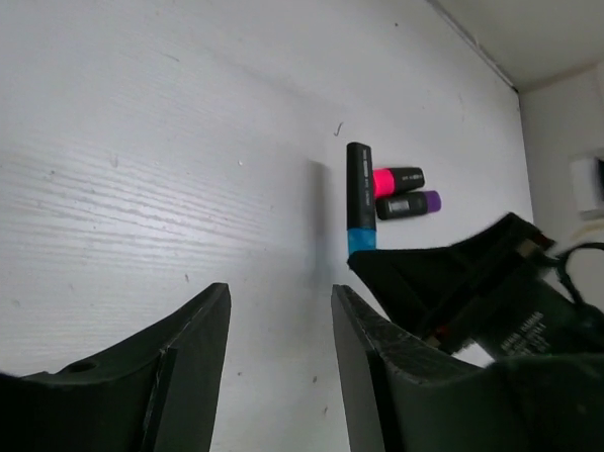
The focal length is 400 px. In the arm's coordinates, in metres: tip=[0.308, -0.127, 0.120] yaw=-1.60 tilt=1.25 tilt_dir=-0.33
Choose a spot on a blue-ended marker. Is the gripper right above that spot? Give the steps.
Blue-ended marker: at (360, 201)
Going straight down, the gripper lands at: (158, 312)
Offset right in the image ≈ 0.146 m
Offset up in the image ≈ 0.095 m
Image right, in the arm's axes = (cos(yaw), sin(yaw)) = (cos(-1.60), sin(-1.60)) = (-0.029, -1.000)
Image up, in the arm's axes = (-sin(yaw), cos(yaw)) = (1.000, -0.029)
Move = offset right × image right + offset up × image up = 0.146 × (-0.029, -1.000) + 0.095 × (1.000, -0.029) = (0.091, -0.149) m
Goal = tip + move = (0.308, -0.127) + (0.091, -0.149) = (0.399, -0.276) m
Distance to move = √(0.091² + (-0.149)²) = 0.175 m
Lined up (within 0.02 m)? 0.175 ≥ 0.02, so no
